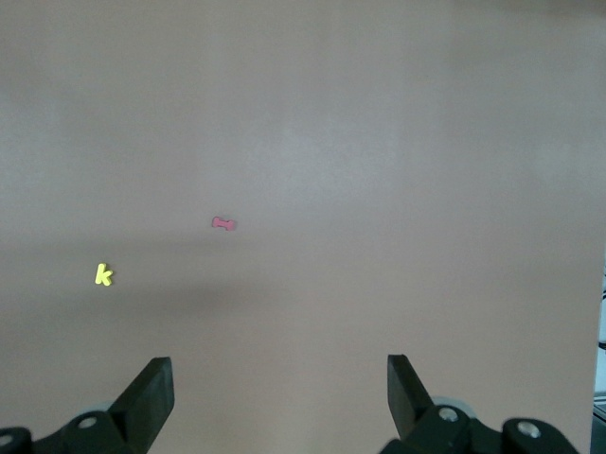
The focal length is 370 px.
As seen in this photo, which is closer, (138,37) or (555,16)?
(138,37)

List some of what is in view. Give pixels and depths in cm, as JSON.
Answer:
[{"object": "yellow letter", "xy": [104, 274], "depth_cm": 58.8}]

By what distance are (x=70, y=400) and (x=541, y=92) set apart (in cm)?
97.2

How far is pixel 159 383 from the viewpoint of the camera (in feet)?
0.442

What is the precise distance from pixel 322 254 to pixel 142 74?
0.409m

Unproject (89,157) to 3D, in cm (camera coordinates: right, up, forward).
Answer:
(-33.9, 11.2, 57.2)

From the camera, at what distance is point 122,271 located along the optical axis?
59.4 cm

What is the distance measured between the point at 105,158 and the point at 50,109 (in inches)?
4.21

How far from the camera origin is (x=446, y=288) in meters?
0.665

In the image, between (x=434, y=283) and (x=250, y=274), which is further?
(x=434, y=283)

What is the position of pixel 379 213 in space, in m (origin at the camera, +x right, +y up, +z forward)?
(0.128, 0.026, 0.636)

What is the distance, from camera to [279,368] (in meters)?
0.641

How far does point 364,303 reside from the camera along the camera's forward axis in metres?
0.648

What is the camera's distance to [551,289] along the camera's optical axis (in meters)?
0.690

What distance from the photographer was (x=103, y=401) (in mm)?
611

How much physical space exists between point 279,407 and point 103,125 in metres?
0.557

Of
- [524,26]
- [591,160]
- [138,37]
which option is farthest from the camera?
[591,160]

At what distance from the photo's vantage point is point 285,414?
651mm
